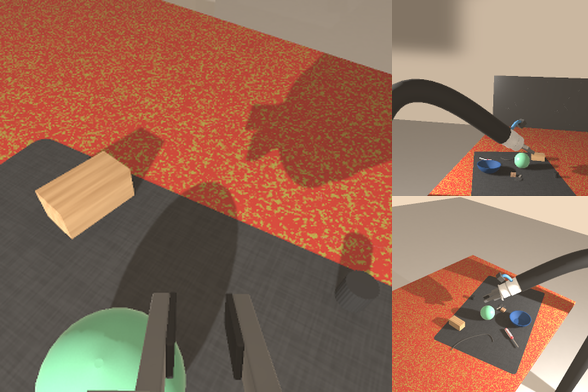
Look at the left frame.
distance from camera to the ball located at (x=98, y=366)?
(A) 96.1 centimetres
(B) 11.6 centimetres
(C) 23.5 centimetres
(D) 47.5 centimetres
(B) 11.6 centimetres
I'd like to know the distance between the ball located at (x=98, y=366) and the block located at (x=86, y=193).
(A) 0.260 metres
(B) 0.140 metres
(B) 0.140 metres
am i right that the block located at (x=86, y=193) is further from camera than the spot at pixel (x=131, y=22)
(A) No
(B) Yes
(A) No
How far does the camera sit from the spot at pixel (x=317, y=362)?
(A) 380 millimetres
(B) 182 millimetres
(B) 182 millimetres
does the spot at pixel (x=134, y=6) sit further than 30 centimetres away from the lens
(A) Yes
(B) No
(A) Yes
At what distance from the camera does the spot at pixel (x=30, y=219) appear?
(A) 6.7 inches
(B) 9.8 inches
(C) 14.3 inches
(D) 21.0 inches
(B) 9.8 inches
